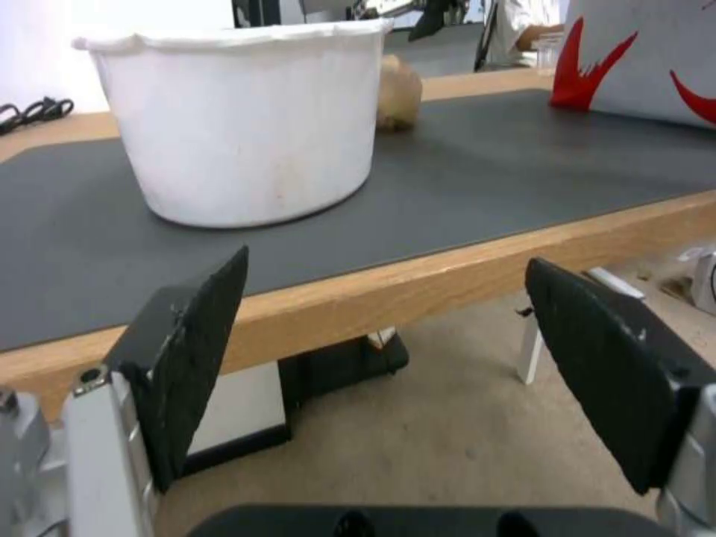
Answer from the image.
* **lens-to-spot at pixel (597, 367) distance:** 0.093 m
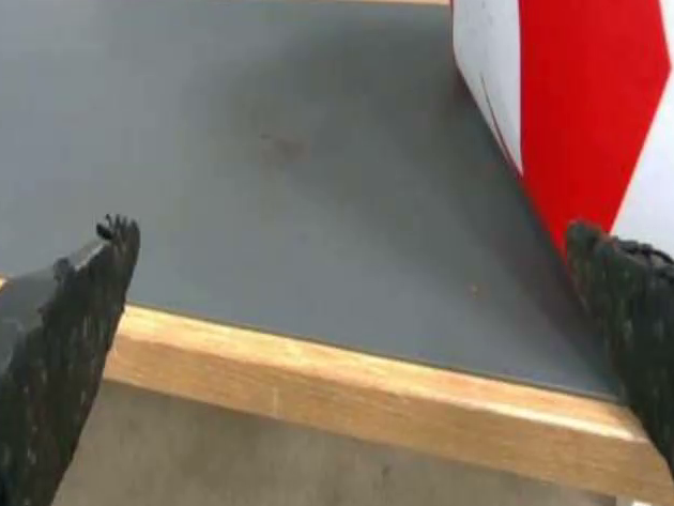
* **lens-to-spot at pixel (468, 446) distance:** 0.201 m
